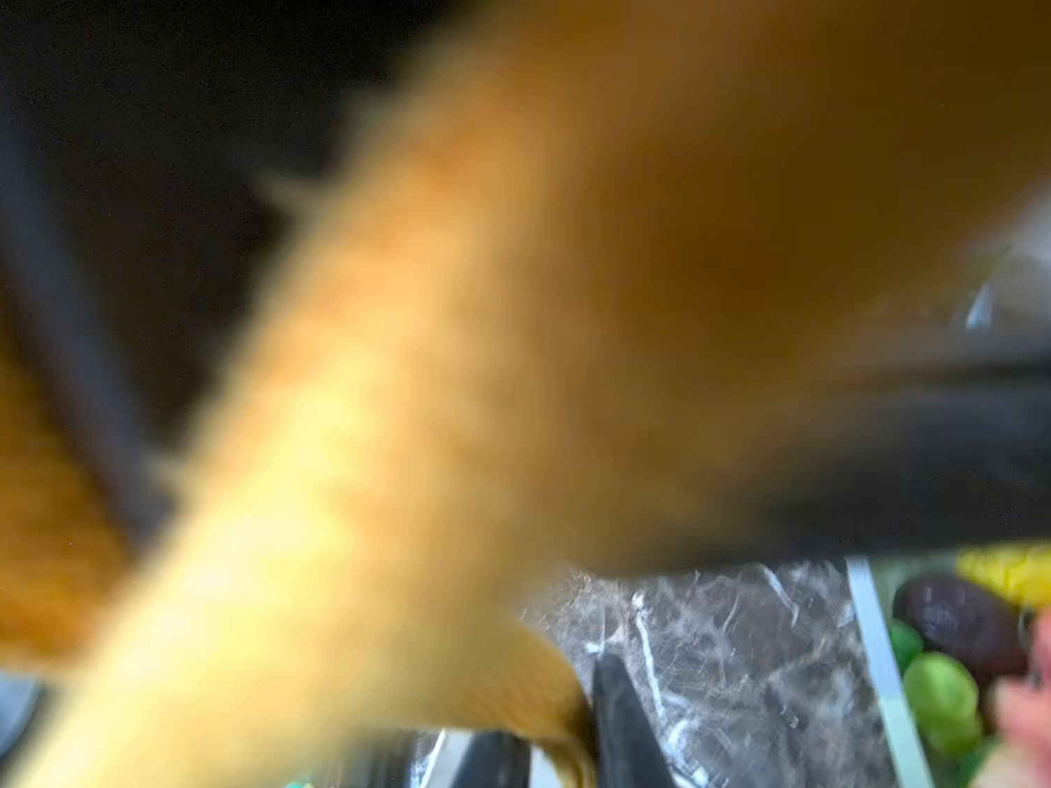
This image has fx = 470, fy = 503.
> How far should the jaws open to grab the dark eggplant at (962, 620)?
4.2 cm wide.
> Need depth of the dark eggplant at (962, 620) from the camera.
About 25.8 cm from the camera.
